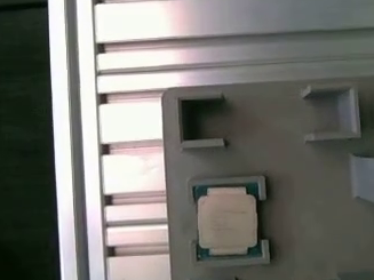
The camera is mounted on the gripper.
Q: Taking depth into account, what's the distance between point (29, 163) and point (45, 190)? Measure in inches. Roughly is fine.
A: I get 3 inches.
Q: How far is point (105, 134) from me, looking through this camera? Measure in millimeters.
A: The camera is 364 millimeters from point (105, 134).
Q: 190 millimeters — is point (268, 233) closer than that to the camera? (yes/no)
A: no
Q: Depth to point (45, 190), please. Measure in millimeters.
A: Close to 1234 millimeters.
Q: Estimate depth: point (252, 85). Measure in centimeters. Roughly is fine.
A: Point (252, 85) sits about 35 centimeters away.
